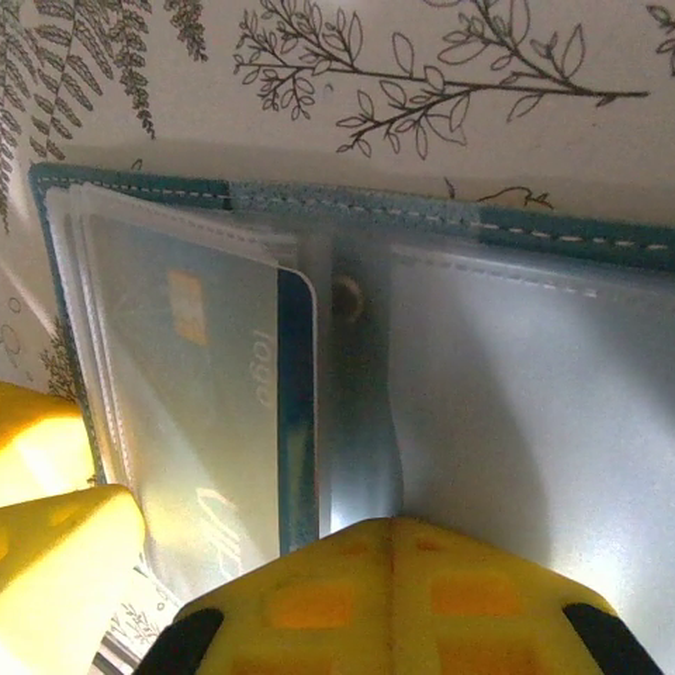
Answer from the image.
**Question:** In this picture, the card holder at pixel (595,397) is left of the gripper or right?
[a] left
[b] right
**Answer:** b

